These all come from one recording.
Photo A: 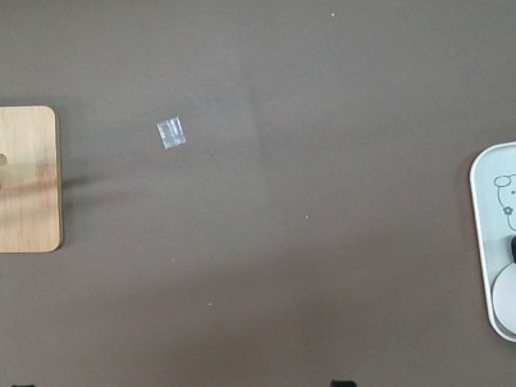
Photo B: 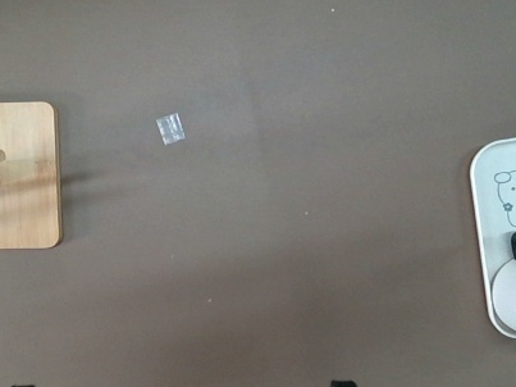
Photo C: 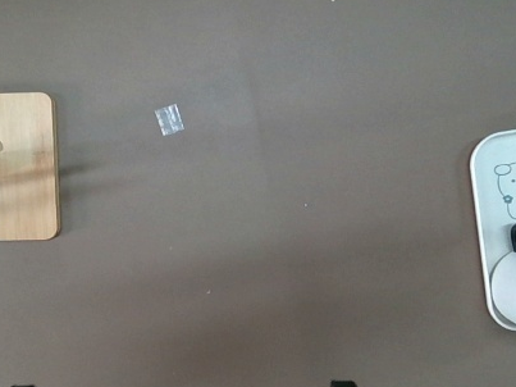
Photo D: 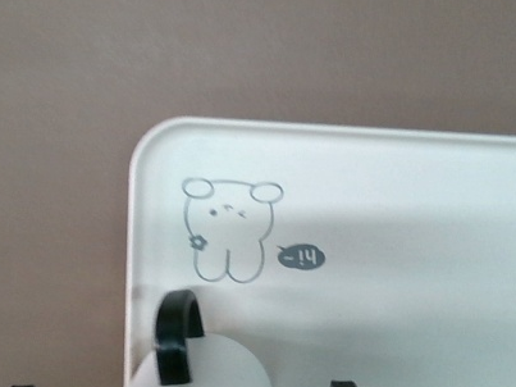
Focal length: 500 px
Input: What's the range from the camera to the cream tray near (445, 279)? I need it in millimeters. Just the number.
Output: 304
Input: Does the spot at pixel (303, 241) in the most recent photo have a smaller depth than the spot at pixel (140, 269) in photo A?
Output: yes
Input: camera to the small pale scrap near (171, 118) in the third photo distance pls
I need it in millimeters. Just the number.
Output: 531
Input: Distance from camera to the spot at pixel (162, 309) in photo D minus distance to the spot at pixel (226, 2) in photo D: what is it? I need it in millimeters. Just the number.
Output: -39
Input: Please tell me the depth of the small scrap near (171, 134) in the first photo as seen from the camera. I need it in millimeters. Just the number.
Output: 536
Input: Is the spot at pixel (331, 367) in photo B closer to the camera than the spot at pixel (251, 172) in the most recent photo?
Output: no
